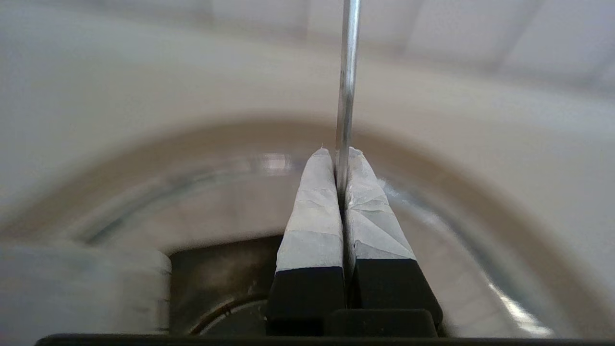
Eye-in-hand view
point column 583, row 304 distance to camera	15.1 cm.
